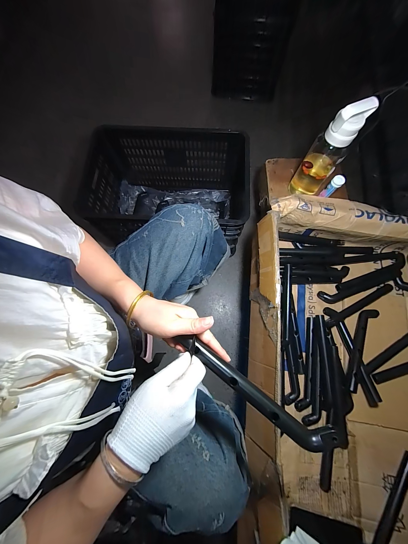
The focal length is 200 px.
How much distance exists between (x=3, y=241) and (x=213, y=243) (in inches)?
18.59

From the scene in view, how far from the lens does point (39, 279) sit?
0.197 metres

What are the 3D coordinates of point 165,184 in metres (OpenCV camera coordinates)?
(-0.189, -0.426, 0.983)

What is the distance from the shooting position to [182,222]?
44.3 cm

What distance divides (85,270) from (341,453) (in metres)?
0.733

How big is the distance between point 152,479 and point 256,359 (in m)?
0.327

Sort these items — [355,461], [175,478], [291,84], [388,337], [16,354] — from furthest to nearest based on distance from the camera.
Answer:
[291,84] > [388,337] > [355,461] > [175,478] > [16,354]

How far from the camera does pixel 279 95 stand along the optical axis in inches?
40.40

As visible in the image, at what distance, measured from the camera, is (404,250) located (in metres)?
0.616

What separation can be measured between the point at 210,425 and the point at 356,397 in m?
0.422

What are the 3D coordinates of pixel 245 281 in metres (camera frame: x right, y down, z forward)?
(0.176, 0.042, 0.862)

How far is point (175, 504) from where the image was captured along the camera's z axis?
0.996 feet

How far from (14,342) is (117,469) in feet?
0.540

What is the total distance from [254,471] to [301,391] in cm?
21.6

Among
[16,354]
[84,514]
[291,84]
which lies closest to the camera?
[16,354]

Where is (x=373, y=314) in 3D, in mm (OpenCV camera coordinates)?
(480, 119, 572)

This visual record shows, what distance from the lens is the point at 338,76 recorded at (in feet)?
3.152

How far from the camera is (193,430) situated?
14.80 inches

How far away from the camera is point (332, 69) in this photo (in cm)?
96.6

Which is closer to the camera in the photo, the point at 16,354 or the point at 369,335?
the point at 16,354

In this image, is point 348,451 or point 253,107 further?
point 253,107

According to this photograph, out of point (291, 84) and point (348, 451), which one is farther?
point (291, 84)

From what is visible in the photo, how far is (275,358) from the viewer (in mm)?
459
